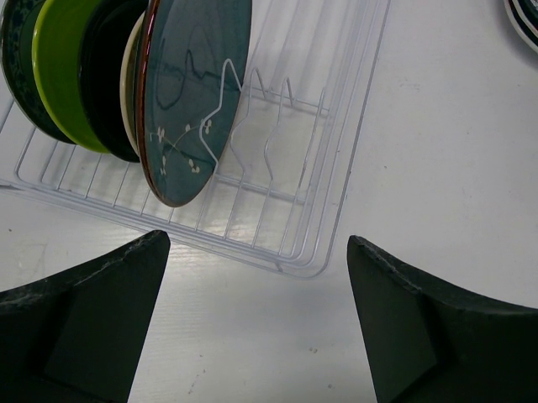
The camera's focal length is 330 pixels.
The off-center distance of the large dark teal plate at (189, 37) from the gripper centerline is 4.7 cm left.
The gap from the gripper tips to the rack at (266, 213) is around 22.0 cm.
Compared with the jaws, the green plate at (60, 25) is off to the left.
